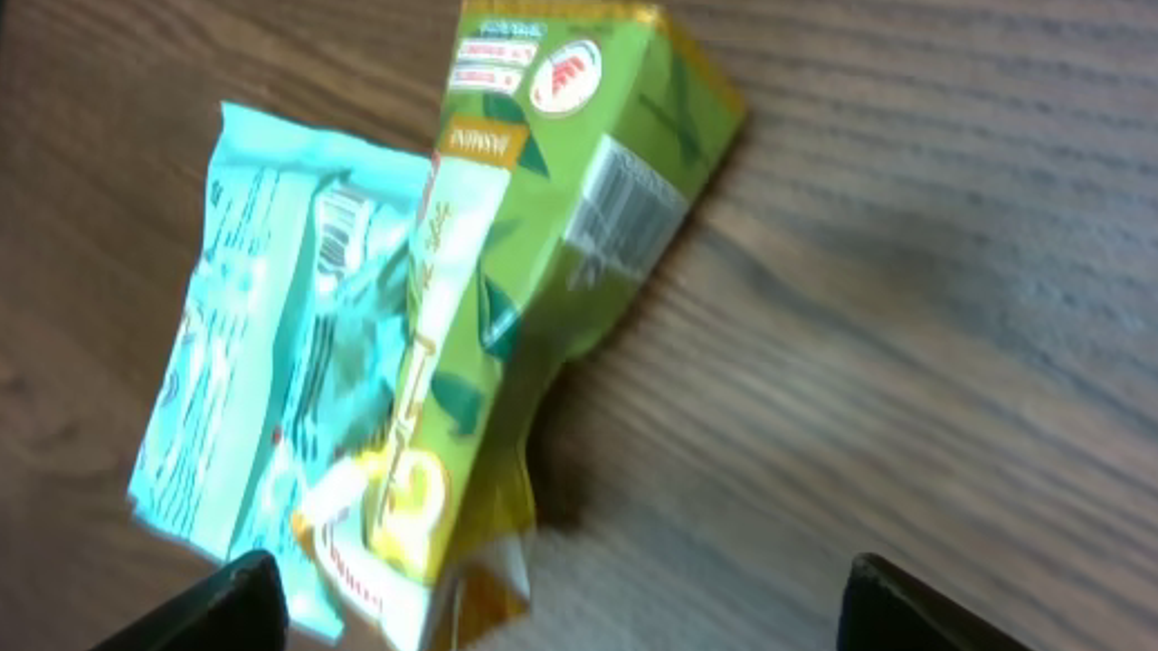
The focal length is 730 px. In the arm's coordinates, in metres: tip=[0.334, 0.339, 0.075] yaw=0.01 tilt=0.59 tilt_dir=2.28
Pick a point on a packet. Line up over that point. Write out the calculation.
Packet: pixel (593, 112)
Going straight down, the gripper lands at: (700, 484)
Gap right in the image: about -0.007 m
Gap up in the image: about 0.073 m
Image right, in the arm's axes = (cos(yaw), sin(yaw)) = (cos(0.01), sin(0.01)) = (1.000, 0.010)
Image up, in the arm's axes = (-sin(yaw), cos(yaw)) = (-0.010, 1.000)
Move = gap right * image right + gap up * image up = -0.007 * (1.000, 0.010) + 0.073 * (-0.010, 1.000) = (-0.008, 0.073) m
Goal = tip + move = (0.334, 0.339) + (-0.008, 0.073) = (0.326, 0.412) m
Length of the move = sqrt((-0.008)^2 + 0.073^2) = 0.073 m
Lined up before moving (within 0.02 m)? 0.073 >= 0.02, so no
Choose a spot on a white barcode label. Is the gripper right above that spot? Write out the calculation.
White barcode label: pixel (633, 209)
Going straight down, the gripper lands at: (700, 484)
Gap right in the image: about -0.003 m
Gap up in the image: about 0.058 m
Image right, in the arm's axes = (cos(yaw), sin(yaw)) = (cos(0.01), sin(0.01)) = (1.000, 0.010)
Image up, in the arm's axes = (-sin(yaw), cos(yaw)) = (-0.010, 1.000)
Move = gap right * image right + gap up * image up = -0.003 * (1.000, 0.010) + 0.058 * (-0.010, 1.000) = (-0.004, 0.058) m
Goal = tip + move = (0.334, 0.339) + (-0.004, 0.058) = (0.330, 0.397) m
Length of the move = sqrt((-0.004)^2 + 0.058^2) = 0.058 m
Lined up (within 0.02 m)? 0.058 >= 0.02, so no
